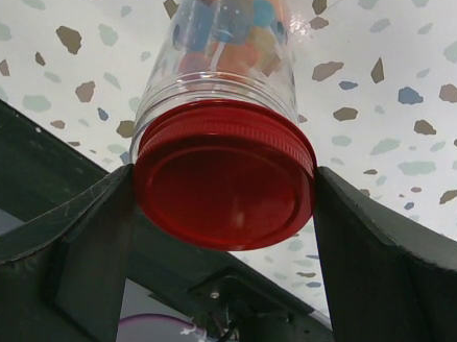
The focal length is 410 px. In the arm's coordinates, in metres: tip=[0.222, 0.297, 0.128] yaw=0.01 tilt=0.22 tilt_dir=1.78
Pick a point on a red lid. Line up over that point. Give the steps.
Red lid: at (225, 167)
Going straight down, the gripper lands at: (224, 173)
Error right in the image ≈ 0.001 m
Error up in the image ≈ 0.009 m
Image right, in the arm's axes = (cos(yaw), sin(yaw)) = (cos(0.01), sin(0.01)) = (1.000, 0.010)
Image up, in the arm's axes = (-sin(yaw), cos(yaw)) = (-0.010, 1.000)
Move = error right × image right + error up × image up = 0.001 × (1.000, 0.010) + 0.009 × (-0.010, 1.000) = (0.001, 0.009) m
New position = tip + move = (0.222, 0.297) + (0.001, 0.009) = (0.223, 0.306) m
Length of the move = √(0.001² + 0.009²) = 0.009 m
Lined up to begin with (within 0.02 m)? 0.009 < 0.02, so yes
